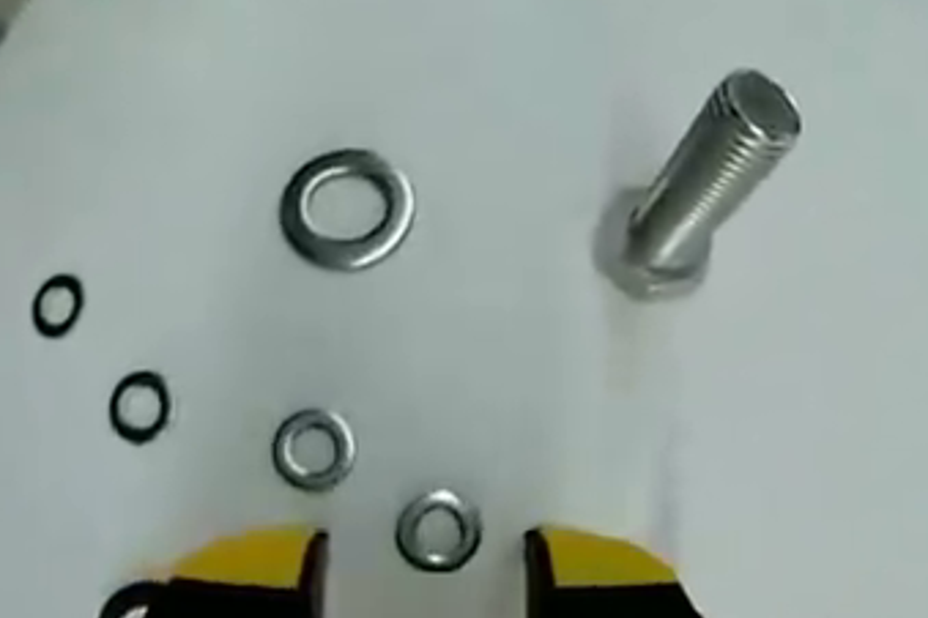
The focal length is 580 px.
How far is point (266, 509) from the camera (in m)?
0.12
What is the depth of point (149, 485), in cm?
12.5
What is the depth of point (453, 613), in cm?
11.4
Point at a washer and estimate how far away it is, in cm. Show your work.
Location: (332, 252)
Endpoints: (302, 255), (393, 164)
Size in pixels = √((393 − 302)² + (255 − 164)²) = 129 px
True size ≈ 3.5 cm
Depth = focal length × true size / size in pixels = 580 × 3.5 / 129 = 15.7 cm
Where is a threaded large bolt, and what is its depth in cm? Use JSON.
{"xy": [655, 239], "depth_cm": 12.7}
